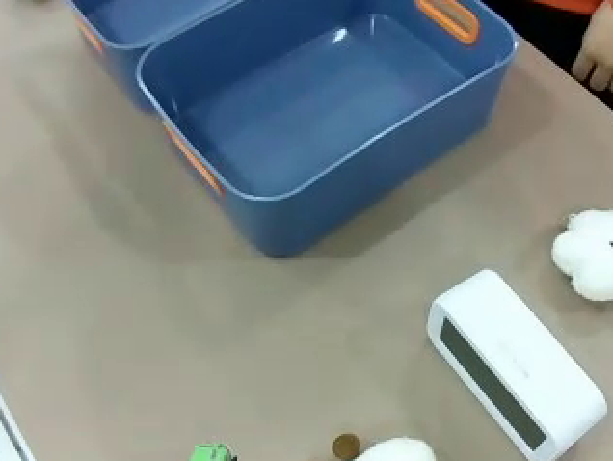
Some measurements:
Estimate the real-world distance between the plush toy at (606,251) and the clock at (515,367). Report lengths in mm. It comes to 137 millimeters.
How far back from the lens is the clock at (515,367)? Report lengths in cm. Looks like 45.2 centimeters.
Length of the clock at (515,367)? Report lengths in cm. Estimated 13.3 centimeters.
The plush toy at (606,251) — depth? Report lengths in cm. Close to 52.7 centimeters.
